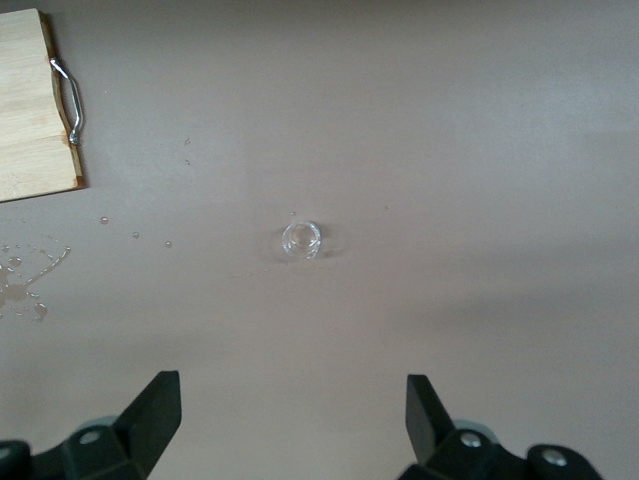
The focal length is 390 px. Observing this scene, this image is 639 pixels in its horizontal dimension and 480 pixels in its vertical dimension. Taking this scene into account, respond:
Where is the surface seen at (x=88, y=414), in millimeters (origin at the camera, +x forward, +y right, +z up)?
(611, -374, -276)

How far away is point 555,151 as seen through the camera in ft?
1.744

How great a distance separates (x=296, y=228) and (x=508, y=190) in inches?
12.00

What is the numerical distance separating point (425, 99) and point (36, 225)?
597mm

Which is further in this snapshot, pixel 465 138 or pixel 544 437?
pixel 544 437

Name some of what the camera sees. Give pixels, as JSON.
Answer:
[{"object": "small clear glass", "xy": [301, 240]}]

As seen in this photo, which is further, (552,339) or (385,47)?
(552,339)

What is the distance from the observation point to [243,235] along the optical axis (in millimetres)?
562

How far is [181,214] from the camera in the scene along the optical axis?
22.12 inches

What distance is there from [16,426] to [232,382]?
36.4 centimetres

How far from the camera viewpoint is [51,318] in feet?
1.942

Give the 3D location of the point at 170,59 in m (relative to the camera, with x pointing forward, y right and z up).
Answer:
(0.535, -0.212, 0.254)

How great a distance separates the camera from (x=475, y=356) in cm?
57.4

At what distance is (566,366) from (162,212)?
0.640 metres

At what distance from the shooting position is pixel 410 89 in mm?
528

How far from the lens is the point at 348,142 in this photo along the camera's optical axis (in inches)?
21.24

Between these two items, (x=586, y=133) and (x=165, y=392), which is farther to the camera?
(x=586, y=133)

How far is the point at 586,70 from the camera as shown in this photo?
517 millimetres
